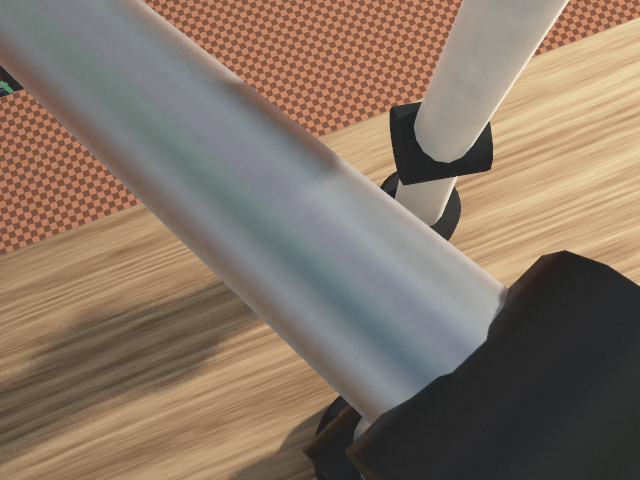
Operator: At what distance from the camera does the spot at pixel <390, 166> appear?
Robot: 88.0 centimeters
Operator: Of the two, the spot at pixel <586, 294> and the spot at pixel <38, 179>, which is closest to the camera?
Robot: the spot at pixel <586, 294>
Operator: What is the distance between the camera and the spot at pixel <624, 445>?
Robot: 29.4 centimeters
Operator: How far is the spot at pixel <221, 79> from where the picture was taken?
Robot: 41.9 centimeters
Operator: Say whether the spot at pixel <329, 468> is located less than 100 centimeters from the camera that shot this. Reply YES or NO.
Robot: YES
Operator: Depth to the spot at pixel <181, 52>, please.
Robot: 43.0 centimeters
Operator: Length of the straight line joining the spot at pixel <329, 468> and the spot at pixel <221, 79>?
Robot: 34.0 centimeters
